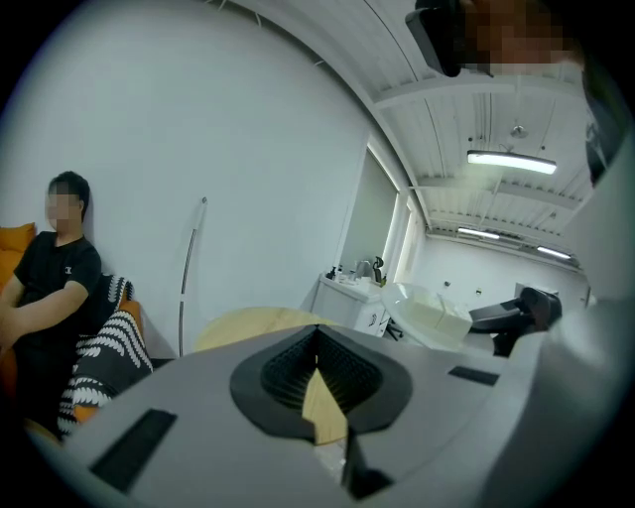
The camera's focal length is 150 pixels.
the point at (392, 267) distance to camera:
99.3 in
the point at (254, 139) distance to camera:
28.0 in
the point at (218, 224) distance to camera:
28.2 in
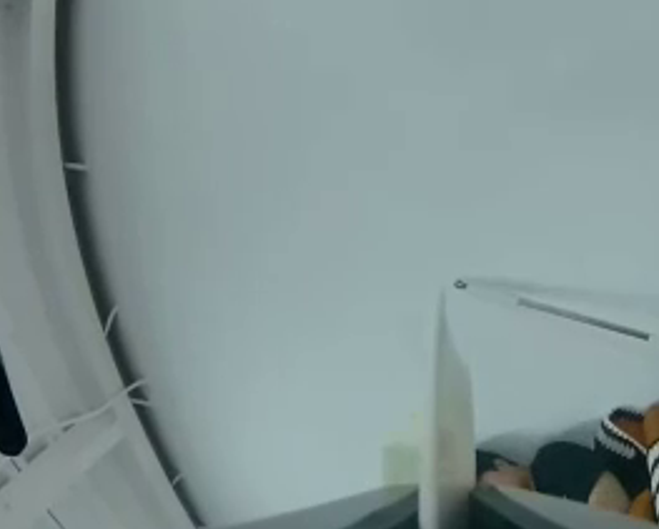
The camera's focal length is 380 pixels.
the point at (519, 352) distance to camera:
35.6 in
the point at (176, 497) distance to camera:
80.8 in
the point at (166, 287) distance to camera:
58.3 in
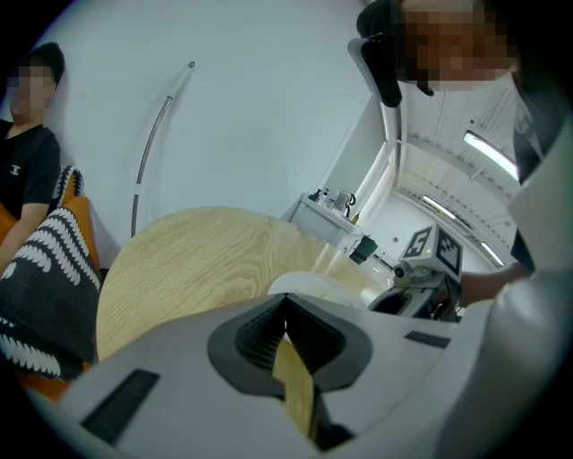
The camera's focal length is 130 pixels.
the point at (212, 205) distance to camera:
27.4 in
the point at (411, 218) distance to camera:
133.9 in
the point at (397, 162) distance to camera:
93.3 in
